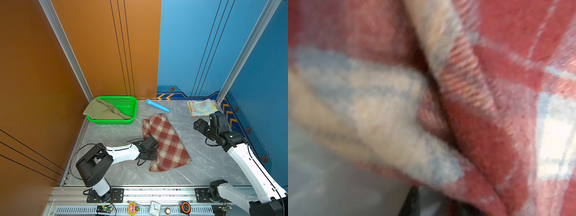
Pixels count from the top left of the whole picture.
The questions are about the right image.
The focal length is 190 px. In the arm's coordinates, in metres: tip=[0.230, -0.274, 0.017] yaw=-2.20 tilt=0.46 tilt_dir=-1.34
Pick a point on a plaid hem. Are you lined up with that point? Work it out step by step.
Plaid hem: pixel (558, 37)
Spot straight below the gripper: (435, 190)
Gap right in the picture ≈ 0.047 m
Gap up in the picture ≈ 0.071 m
Picture right, in the arm's axes = (cos(yaw), sin(yaw)) = (cos(-2.20), sin(-2.20)) = (-0.589, -0.808)
Picture up, in the arm's axes = (-sin(yaw), cos(yaw)) = (0.808, -0.589)
Move = gap right × picture right + gap up × picture up = 0.047 × (-0.589, -0.808) + 0.071 × (0.808, -0.589) = (0.030, -0.080) m
Goal = tip + move = (0.230, -0.274) + (0.030, -0.080) = (0.260, -0.354) m
Length of the move = √(0.030² + (-0.080)²) = 0.085 m
Lined up (within 0.02 m)? 0.085 ≥ 0.02, so no
